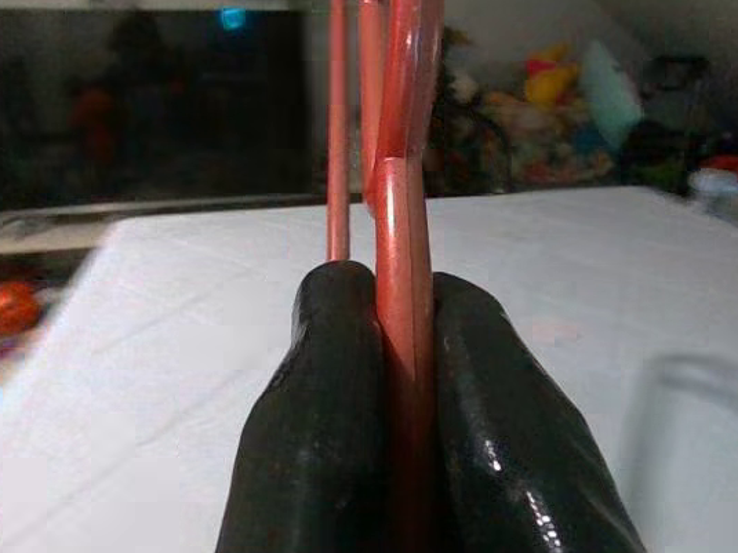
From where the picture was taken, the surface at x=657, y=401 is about 0.363 m away.
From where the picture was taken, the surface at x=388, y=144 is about 0.087 m away.
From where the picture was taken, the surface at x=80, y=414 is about 0.347 m away.
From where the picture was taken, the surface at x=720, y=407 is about 0.359 m away.
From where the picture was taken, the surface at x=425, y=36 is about 0.084 m away.
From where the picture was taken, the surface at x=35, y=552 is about 0.253 m away.
